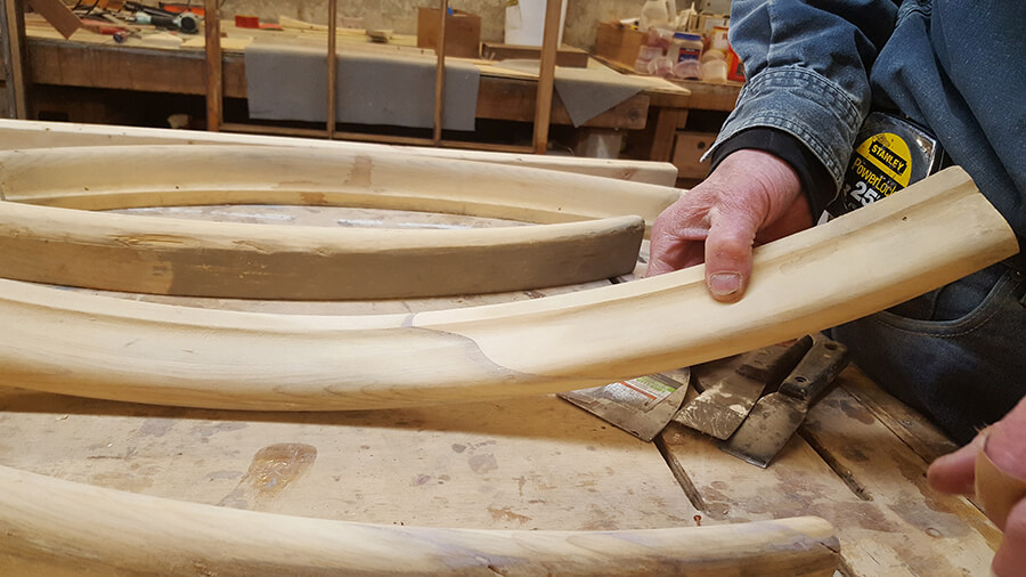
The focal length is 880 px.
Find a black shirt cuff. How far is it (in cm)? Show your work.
Location: (790, 155)
Endpoints: (737, 133), (836, 192)
Apparent span = √((836 - 737)² + (192 - 133)²) = 115 px
Real span ≈ 9.8 cm
Depth = focal length · real span / apparent span = 880 · 9.8 / 115 = 75.0 cm
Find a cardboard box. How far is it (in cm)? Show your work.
Location: (454, 32)
Endpoints: (417, 22), (480, 41)
Apparent span = √((480 - 417)² + (41 - 22)²) = 66 px
Real span ≈ 15.8 cm
Depth = focal length · real span / apparent span = 880 · 15.8 / 66 = 210.7 cm
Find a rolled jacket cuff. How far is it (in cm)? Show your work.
Location: (799, 114)
Endpoints: (738, 97), (857, 130)
Apparent span = √((857 - 738)² + (130 - 97)²) = 123 px
Real span ≈ 10.8 cm
Depth = focal length · real span / apparent span = 880 · 10.8 / 123 = 77.3 cm
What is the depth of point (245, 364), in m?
0.627
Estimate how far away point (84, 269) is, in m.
0.754
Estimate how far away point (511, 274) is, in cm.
82.7
